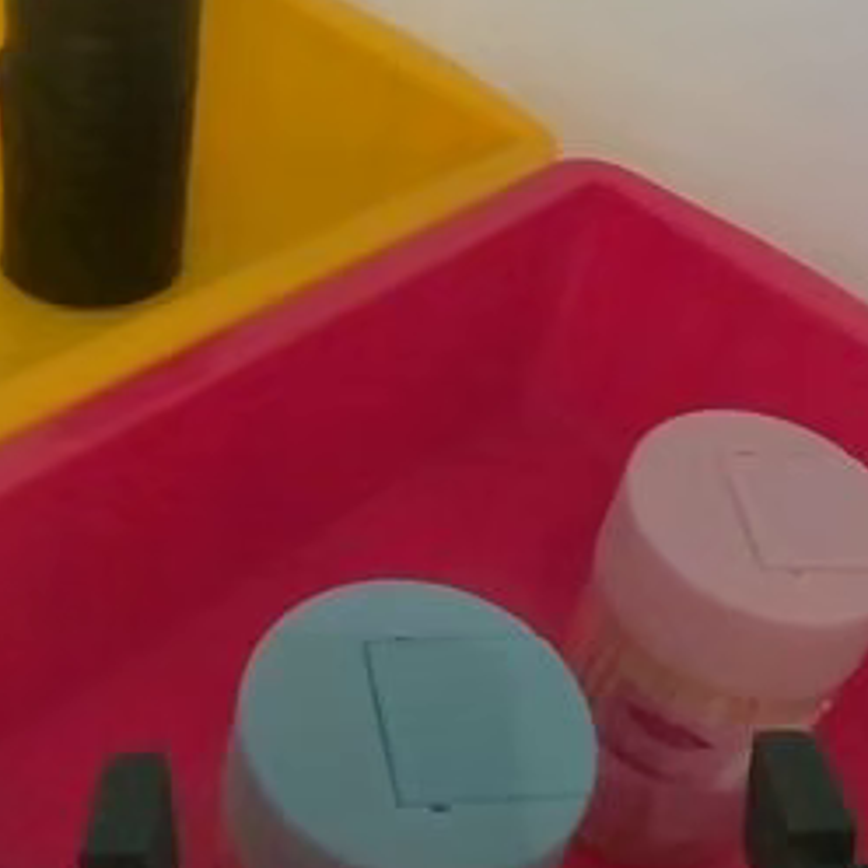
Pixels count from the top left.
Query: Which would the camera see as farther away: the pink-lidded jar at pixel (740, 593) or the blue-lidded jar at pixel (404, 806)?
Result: The pink-lidded jar
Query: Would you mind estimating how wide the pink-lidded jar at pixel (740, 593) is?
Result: 1.7 inches
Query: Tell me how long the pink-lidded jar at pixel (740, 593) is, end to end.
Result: 3.3 inches
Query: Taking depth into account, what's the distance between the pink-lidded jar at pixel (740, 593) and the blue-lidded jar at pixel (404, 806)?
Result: 2.7 inches
